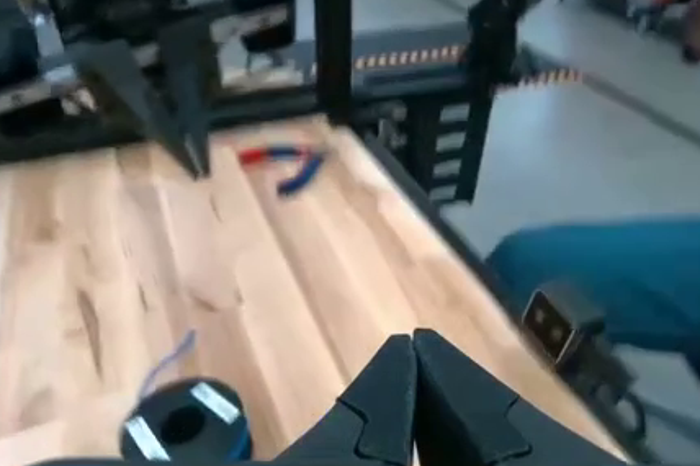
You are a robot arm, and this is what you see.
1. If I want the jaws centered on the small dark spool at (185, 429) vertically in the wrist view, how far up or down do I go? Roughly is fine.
In the wrist camera image, the vertical offset of the small dark spool at (185, 429) from the gripper's pointing line is 14 cm down.
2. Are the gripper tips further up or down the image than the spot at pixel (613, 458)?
In the image, the gripper tips appear further up.
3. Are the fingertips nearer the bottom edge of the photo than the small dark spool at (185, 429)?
No.
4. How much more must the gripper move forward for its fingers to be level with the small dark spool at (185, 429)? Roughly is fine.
The approach depth from the fingertips to the small dark spool at (185, 429) is about 16 cm.
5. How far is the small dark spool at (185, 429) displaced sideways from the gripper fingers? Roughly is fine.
The horizontal offset in the image from the tool tip to the small dark spool at (185, 429) is 12 cm to the left.
